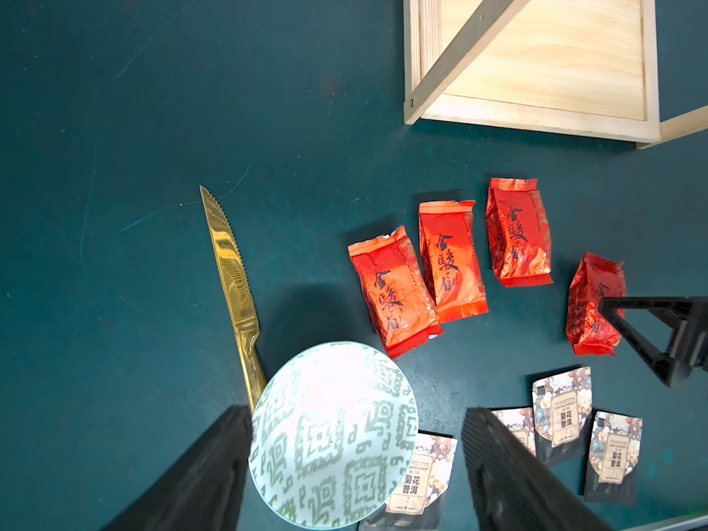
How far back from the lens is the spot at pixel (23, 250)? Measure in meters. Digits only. 0.212
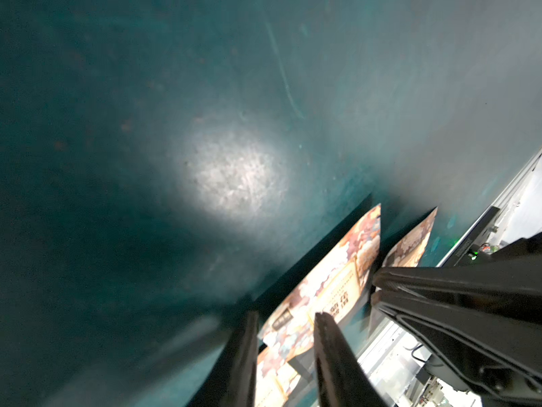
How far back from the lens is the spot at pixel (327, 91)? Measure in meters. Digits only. 0.071
